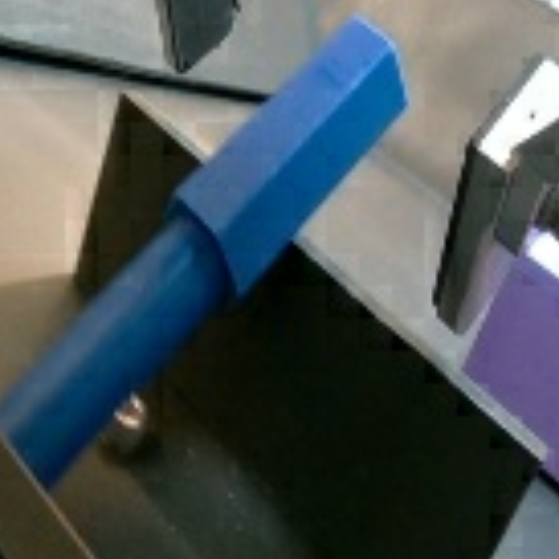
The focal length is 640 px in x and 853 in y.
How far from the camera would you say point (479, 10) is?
21.00 inches

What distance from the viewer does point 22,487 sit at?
0.075m

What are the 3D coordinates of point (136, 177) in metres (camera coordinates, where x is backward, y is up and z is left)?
(-0.164, 0.020, 0.037)

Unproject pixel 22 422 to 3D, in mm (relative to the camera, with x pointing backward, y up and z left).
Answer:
(-107, -18, 43)

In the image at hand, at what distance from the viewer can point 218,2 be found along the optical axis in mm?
164

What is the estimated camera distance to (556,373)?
232 mm

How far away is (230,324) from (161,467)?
0.030 metres

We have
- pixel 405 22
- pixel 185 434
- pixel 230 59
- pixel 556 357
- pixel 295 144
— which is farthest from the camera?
pixel 405 22

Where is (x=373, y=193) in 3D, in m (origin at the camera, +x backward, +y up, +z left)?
(-0.456, 0.046, -0.067)

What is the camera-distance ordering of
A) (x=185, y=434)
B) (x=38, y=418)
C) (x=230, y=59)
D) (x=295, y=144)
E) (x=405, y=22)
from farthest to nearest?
1. (x=405, y=22)
2. (x=230, y=59)
3. (x=185, y=434)
4. (x=295, y=144)
5. (x=38, y=418)

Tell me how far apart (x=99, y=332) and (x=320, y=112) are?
0.056 metres

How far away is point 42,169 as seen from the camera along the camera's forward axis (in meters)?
0.237

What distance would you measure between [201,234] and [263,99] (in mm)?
403

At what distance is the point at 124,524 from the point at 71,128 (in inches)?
7.43

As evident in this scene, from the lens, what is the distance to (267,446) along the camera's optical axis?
0.149 m

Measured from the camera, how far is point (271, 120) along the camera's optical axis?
0.134 meters

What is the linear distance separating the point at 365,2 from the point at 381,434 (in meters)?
0.499

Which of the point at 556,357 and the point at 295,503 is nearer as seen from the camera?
the point at 295,503

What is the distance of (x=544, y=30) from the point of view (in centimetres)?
50.9

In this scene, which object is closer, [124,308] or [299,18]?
[124,308]

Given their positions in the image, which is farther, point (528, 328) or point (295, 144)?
point (528, 328)

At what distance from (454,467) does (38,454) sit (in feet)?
0.257

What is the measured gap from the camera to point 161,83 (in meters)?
0.400
